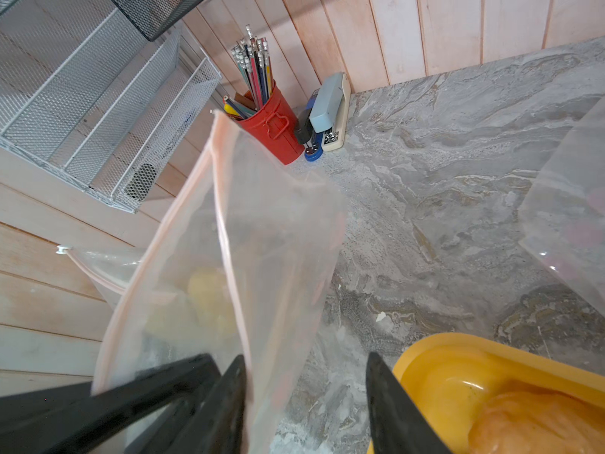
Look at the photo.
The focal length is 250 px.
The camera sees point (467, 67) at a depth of 0.383 meters.
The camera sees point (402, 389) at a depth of 0.074 meters.
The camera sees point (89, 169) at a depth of 0.464 meters.
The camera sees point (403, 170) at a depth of 0.360 meters.
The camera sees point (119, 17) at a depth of 0.406 meters.
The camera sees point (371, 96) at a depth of 0.473 meters.
